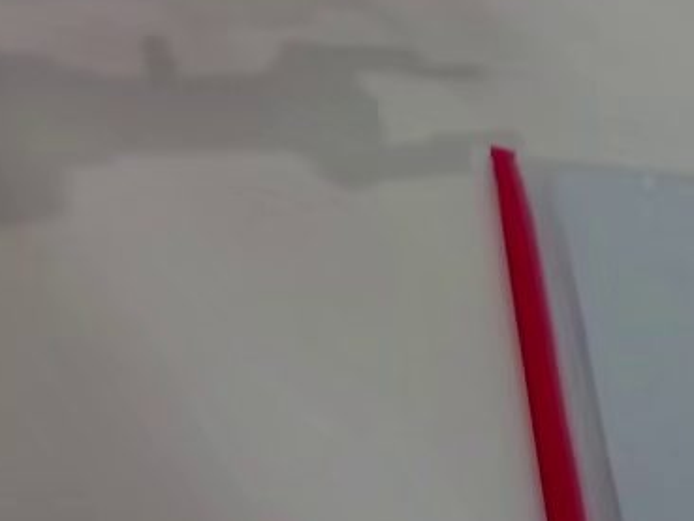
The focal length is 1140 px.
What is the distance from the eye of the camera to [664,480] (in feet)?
1.086

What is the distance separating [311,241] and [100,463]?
11.0 centimetres

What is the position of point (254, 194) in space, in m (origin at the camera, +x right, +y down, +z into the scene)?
(-0.032, -0.023, 0.394)

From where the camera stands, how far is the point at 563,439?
0.339 metres

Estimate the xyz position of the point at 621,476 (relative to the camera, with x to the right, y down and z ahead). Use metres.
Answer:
(0.081, 0.064, 0.330)

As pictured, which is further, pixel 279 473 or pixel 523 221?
pixel 523 221

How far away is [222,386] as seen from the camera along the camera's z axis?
330 mm

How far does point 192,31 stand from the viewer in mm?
463

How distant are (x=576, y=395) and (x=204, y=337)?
11.6 centimetres

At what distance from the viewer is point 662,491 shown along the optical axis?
0.328 metres

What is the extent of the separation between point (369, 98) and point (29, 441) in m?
0.201

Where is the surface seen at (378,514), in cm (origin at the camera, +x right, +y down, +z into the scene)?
(0.9, 6.9, 30.7)

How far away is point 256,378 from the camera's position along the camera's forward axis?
334 millimetres

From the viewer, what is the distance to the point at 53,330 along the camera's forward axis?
0.337 meters

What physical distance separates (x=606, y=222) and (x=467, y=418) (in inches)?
4.59

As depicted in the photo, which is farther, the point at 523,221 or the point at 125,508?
the point at 523,221

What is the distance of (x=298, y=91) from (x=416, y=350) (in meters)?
0.137

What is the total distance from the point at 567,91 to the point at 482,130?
0.169 ft

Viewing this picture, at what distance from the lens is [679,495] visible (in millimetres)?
328

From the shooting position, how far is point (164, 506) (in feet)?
0.982

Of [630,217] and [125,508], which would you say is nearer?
[125,508]
